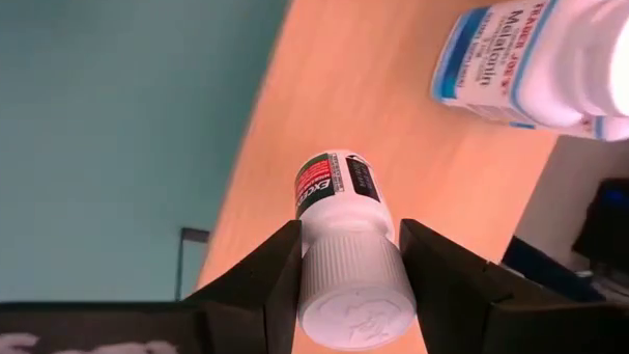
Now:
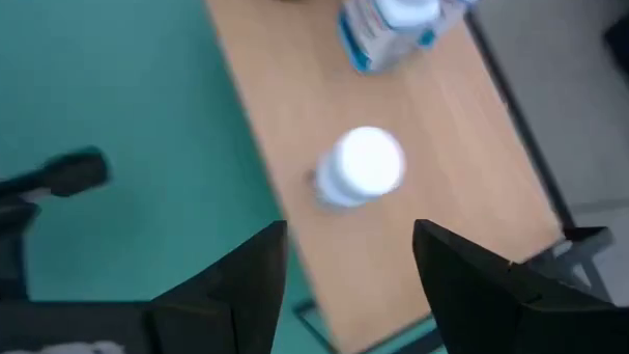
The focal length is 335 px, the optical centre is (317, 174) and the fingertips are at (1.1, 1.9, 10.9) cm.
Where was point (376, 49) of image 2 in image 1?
[473, 98]
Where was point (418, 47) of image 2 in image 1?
[507, 123]
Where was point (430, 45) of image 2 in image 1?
[516, 127]
